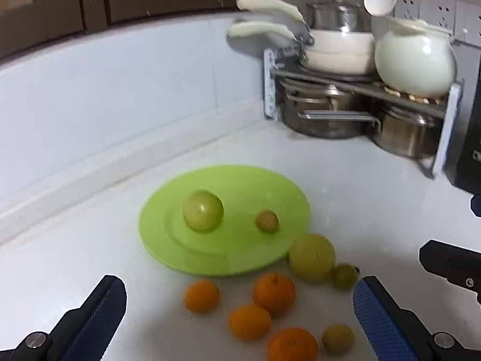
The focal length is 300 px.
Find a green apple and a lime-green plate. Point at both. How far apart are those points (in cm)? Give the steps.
Green apple: at (203, 210), depth ≈ 34.6 cm
Lime-green plate: at (166, 245), depth ≈ 33.8 cm
Difference across the image ≈ 6.0 cm
Depth difference = 34.6 − 33.8 = 0.8 cm
Straight-line distance = √(difference across the image² + depth difference²) = √(6.0² + 0.8²) = 6.1 cm
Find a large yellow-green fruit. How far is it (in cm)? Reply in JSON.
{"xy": [312, 257], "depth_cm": 27.7}
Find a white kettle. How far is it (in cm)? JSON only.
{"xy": [417, 62], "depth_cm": 37.3}
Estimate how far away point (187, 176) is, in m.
0.45
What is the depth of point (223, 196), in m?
0.43
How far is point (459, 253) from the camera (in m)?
0.12
